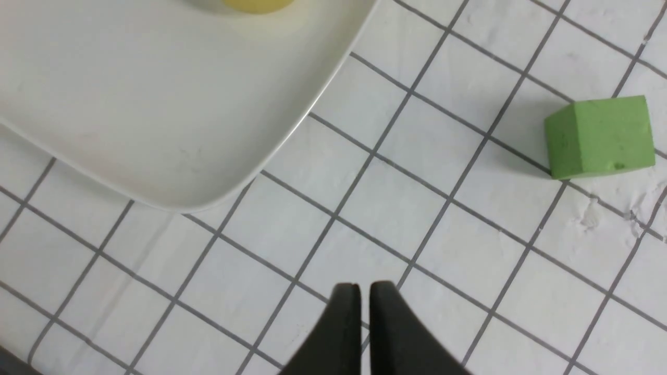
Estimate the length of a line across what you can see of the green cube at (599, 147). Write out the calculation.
Real size ≈ 3.6 cm
Endpoints: (593, 100), (604, 176)
Size in the image = √((604 − 593)² + (176 − 100)²) = 77 px
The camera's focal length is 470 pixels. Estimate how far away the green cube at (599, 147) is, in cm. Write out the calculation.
Distance = focal length × real size ÷ size in the image = 470 × 3.6 ÷ 77 = 22.0 cm
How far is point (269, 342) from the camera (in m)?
0.25
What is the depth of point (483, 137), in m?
0.26
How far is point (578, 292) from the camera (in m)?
0.25
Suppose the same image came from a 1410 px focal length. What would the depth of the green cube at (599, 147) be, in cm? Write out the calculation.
Distance = focal length × real size ÷ size in the image = 1410 × 3.6 ÷ 77 = 65.9 cm
